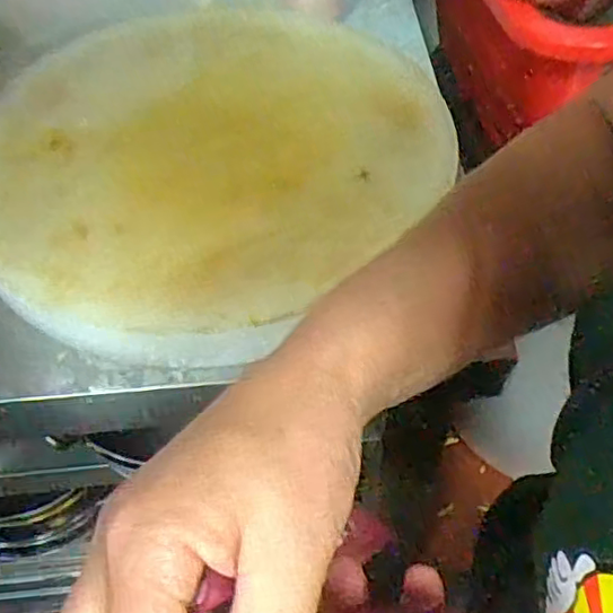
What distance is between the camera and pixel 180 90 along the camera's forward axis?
0.575 m

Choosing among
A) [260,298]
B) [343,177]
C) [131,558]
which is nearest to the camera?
[131,558]

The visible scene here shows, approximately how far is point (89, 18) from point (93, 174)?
0.253 metres

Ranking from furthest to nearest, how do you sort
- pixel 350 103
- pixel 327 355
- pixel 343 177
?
1. pixel 350 103
2. pixel 343 177
3. pixel 327 355

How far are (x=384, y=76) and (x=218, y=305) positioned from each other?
287 millimetres

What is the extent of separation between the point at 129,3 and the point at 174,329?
1.353 feet

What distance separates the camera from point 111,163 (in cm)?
54.7

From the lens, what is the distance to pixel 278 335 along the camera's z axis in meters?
0.451

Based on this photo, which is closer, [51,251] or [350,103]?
[51,251]

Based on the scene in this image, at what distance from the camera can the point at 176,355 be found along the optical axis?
1.531 feet

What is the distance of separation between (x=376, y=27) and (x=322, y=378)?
651 millimetres

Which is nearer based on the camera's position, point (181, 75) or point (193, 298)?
point (193, 298)

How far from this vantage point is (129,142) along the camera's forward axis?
1.842ft

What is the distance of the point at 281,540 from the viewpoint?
0.626 feet

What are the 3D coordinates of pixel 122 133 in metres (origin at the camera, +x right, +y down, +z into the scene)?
(-0.145, -0.136, 0.563)

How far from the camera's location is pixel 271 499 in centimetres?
19.3

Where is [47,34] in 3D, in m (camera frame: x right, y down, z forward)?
(-0.254, -0.268, 0.710)

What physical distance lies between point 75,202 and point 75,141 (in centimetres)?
6.5

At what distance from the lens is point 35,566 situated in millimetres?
955

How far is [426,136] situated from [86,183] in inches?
10.55

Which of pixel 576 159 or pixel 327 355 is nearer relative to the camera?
pixel 327 355

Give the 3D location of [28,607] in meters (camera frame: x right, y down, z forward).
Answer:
(-0.375, 0.408, 0.944)

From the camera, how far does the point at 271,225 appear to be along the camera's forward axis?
1.624 ft
